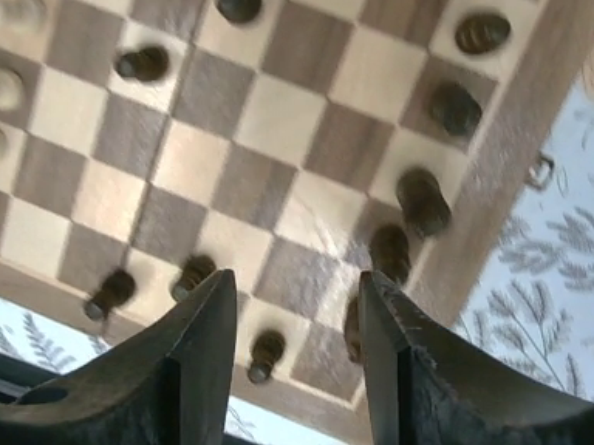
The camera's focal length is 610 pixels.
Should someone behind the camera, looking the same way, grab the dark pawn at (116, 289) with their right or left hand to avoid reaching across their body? left
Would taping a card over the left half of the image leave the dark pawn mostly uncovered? no
